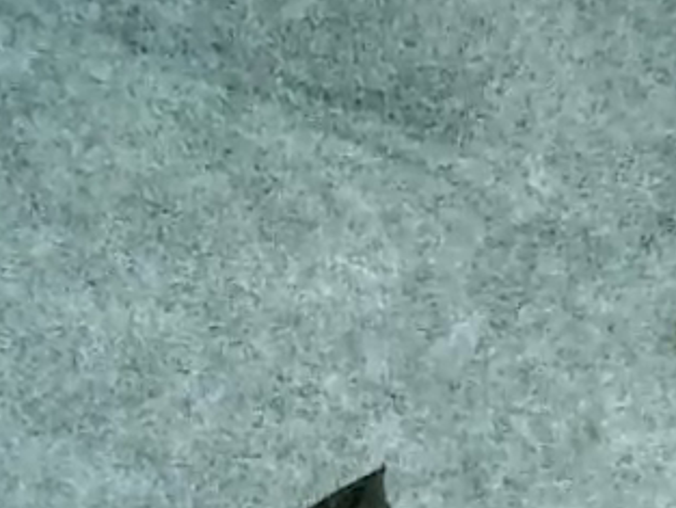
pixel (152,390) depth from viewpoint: 19.6 cm
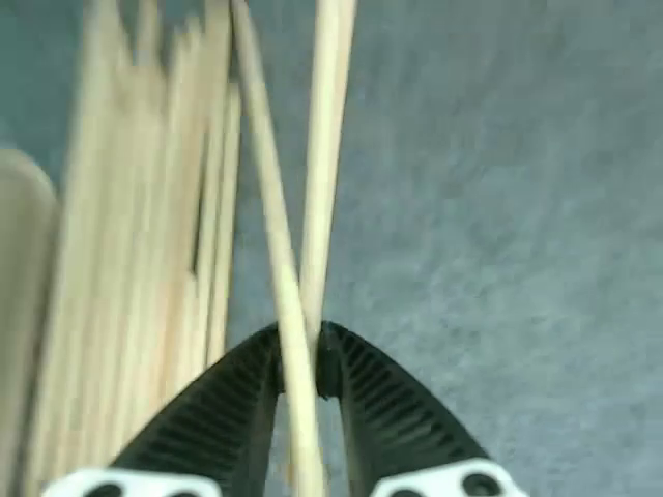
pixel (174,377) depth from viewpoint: 17.7 cm
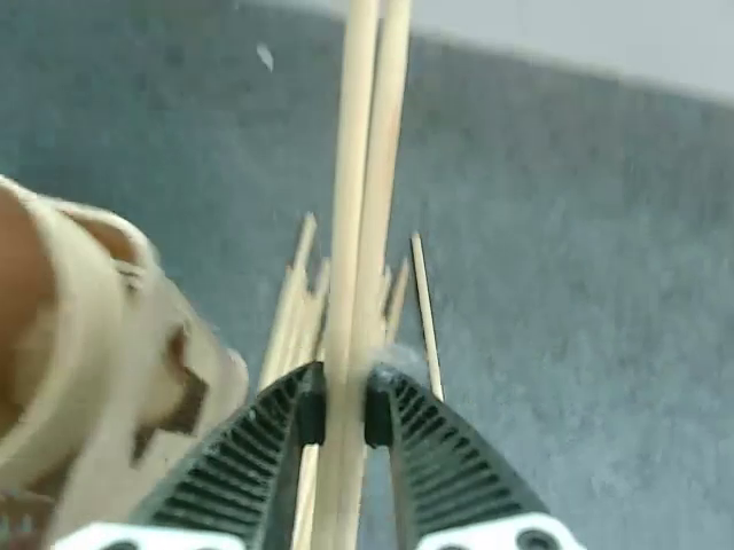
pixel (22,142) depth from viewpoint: 33.1 cm
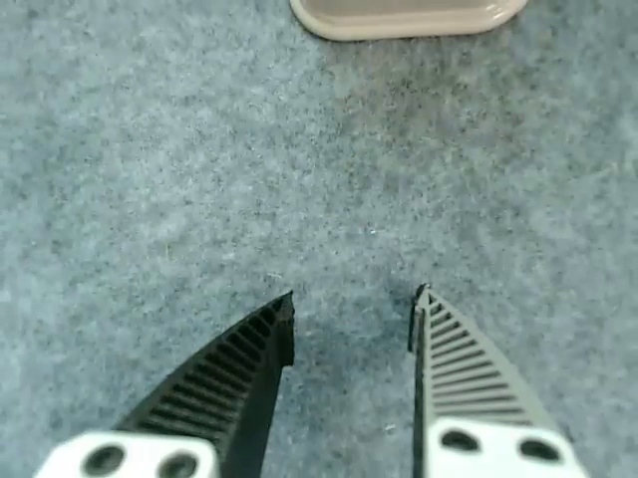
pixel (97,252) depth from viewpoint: 14.2 cm
